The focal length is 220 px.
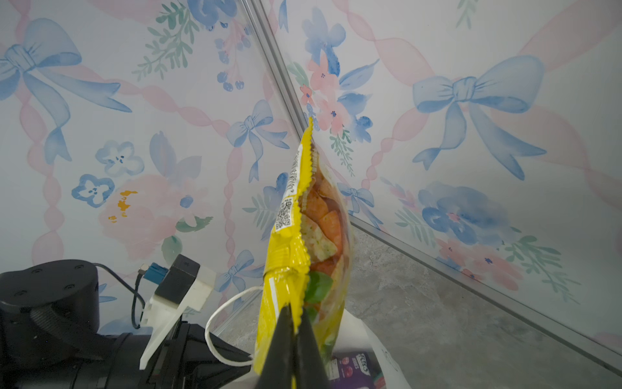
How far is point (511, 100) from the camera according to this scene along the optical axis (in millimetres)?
261

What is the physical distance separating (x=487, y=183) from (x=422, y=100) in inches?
6.23

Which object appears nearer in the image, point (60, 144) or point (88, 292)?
point (88, 292)

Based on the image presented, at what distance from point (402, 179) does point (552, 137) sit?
0.768 feet

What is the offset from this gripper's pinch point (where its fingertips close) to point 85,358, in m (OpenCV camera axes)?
(-0.192, 0.088, 0.101)

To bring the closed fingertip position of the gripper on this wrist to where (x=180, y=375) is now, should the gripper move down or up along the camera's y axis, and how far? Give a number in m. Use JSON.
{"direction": "down", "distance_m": 0.113}

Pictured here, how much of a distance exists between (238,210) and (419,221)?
46.7 cm

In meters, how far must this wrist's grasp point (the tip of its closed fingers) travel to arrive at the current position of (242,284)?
0.658

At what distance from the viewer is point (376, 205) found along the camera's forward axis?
608mm

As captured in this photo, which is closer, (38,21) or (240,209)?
(38,21)

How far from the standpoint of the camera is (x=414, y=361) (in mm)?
403

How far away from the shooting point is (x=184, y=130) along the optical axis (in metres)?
0.491

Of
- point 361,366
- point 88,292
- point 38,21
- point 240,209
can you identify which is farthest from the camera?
point 240,209

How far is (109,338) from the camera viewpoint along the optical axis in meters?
0.214

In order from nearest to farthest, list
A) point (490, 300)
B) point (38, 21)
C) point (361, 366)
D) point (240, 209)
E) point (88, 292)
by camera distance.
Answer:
point (88, 292) < point (361, 366) < point (38, 21) < point (490, 300) < point (240, 209)

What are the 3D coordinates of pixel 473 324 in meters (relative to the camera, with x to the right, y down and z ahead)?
(0.330, 0.226, 0.407)

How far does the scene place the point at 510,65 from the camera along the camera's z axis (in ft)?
0.806

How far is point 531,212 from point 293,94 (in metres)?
0.526

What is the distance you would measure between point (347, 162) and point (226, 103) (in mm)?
341

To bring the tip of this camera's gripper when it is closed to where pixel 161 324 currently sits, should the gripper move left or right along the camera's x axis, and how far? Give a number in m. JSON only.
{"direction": "left", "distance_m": 0.136}

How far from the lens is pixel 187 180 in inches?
20.54

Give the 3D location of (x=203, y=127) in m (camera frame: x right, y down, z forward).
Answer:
(-0.220, -0.148, 0.512)

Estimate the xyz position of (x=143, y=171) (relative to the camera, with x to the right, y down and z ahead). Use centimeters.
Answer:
(-32.9, -4.6, 46.6)

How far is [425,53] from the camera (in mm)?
304

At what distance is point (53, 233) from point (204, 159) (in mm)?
304

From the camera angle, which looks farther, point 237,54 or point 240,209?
point 240,209

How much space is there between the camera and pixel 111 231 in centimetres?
46.2
